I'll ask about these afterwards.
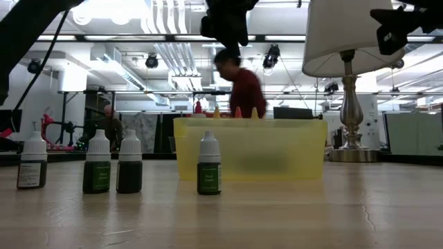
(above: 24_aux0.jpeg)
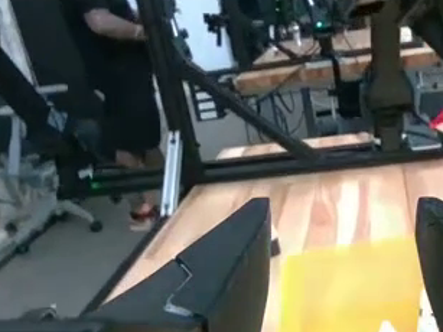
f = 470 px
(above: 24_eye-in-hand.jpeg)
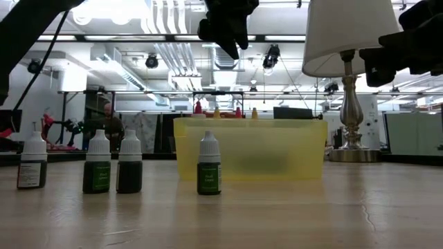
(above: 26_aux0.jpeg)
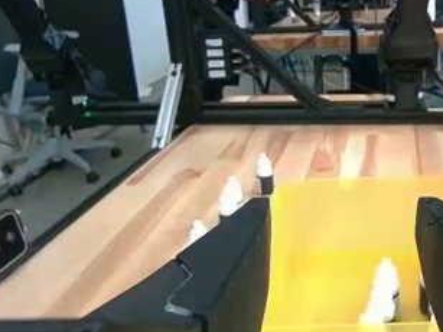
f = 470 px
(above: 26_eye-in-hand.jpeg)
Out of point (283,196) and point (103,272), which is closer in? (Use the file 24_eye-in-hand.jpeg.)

point (283,196)

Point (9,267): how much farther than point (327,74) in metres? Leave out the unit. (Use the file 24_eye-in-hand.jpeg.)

1.00

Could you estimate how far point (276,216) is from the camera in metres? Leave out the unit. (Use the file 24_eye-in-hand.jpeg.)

0.70

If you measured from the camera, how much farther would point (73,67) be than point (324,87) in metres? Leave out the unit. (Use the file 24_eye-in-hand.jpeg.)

1.46

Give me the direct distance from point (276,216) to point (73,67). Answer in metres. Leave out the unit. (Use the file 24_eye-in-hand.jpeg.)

2.80

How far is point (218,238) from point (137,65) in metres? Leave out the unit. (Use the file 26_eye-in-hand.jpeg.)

3.29

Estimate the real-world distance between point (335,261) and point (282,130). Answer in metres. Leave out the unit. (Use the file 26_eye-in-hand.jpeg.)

0.38

